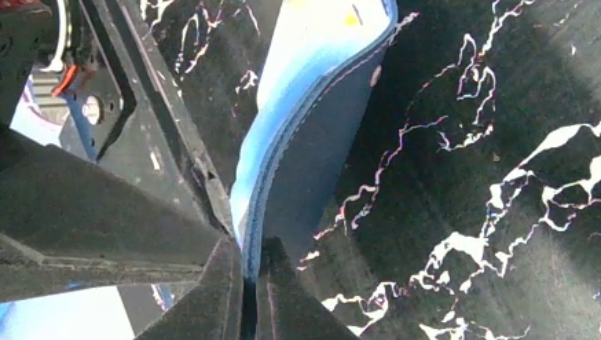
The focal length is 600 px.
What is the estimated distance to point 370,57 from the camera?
6.15 inches

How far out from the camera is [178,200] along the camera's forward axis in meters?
0.347

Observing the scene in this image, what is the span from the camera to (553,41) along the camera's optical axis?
0.594 feet

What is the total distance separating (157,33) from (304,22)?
176mm

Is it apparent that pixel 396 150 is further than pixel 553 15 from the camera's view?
Yes

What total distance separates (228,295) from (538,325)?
13.2 centimetres

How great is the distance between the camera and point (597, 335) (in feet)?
0.597

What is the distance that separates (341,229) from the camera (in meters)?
0.251

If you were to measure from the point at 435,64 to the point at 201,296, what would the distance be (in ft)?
0.462

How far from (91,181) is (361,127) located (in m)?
0.112

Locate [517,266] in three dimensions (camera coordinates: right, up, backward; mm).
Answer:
(70, -31, -197)

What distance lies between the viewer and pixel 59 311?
19.74 inches

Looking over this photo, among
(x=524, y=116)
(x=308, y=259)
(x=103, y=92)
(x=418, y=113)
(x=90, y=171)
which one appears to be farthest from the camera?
(x=103, y=92)

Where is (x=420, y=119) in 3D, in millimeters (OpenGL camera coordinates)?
(42, 18, -217)

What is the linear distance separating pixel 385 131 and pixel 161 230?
0.104 meters

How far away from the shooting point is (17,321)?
589mm

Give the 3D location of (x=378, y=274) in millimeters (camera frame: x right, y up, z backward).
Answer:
(31, -42, -240)

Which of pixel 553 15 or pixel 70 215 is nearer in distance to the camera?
pixel 70 215

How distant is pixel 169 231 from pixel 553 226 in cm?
11.6

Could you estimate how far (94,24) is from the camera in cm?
38.7

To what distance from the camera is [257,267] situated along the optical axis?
4.57 inches

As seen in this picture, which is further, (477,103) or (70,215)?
(477,103)

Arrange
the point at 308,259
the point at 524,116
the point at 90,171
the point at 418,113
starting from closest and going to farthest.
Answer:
the point at 90,171 → the point at 524,116 → the point at 418,113 → the point at 308,259
